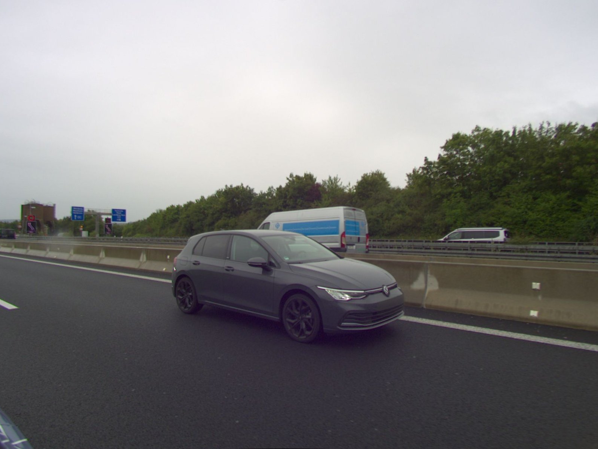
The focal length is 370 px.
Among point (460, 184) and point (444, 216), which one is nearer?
point (444, 216)

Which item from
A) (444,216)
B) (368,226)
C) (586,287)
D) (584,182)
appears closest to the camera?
(586,287)

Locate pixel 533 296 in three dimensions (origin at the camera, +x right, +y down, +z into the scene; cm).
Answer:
(363, 108, 592)

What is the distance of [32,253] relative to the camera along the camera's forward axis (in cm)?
2159

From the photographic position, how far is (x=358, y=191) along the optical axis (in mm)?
60606

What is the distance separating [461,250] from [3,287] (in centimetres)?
2317

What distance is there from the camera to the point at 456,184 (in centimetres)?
5173

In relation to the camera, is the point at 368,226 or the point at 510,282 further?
the point at 368,226

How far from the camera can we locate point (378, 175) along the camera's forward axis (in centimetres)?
6241

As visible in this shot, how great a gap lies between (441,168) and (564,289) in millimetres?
44134

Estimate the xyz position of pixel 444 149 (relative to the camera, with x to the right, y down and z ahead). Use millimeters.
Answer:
(18338, -9241, 47862)

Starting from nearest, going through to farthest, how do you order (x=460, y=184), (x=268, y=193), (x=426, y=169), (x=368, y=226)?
(x=368, y=226), (x=426, y=169), (x=460, y=184), (x=268, y=193)

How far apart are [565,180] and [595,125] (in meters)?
5.55

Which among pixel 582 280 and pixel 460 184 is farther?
pixel 460 184

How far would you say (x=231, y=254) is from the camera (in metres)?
6.05

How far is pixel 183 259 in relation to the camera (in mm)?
6571

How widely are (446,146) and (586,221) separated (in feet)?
61.7

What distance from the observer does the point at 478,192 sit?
48383 millimetres

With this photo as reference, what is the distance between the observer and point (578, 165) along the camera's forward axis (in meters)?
39.4

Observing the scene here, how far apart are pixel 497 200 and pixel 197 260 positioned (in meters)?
43.2

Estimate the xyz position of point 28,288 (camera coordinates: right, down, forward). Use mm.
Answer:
(-7151, 1638, 9595)

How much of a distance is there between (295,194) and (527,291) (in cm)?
6009

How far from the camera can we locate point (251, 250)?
7.46 meters
